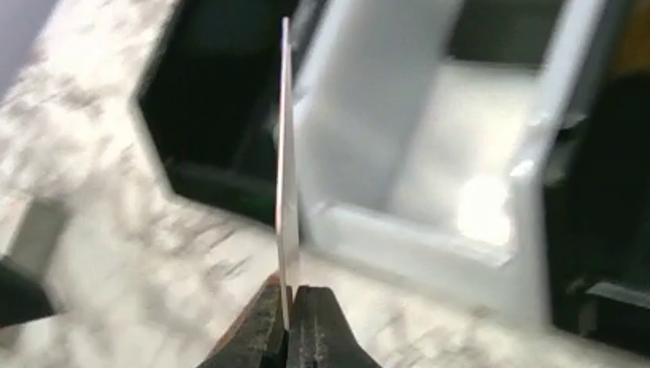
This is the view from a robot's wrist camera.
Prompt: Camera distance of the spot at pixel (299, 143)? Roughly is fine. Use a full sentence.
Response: From where the picture was taken, the spot at pixel (299, 143) is about 297 millimetres away.

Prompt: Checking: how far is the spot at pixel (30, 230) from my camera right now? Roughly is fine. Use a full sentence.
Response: The range from the camera to the spot at pixel (30, 230) is 514 millimetres.

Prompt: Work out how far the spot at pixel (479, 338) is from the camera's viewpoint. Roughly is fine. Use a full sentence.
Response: The camera is separated from the spot at pixel (479, 338) by 292 millimetres.

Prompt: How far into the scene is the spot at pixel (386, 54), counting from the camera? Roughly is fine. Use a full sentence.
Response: The spot at pixel (386, 54) has a depth from the camera of 324 millimetres.

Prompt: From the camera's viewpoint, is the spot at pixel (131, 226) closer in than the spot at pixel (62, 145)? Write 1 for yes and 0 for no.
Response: 1

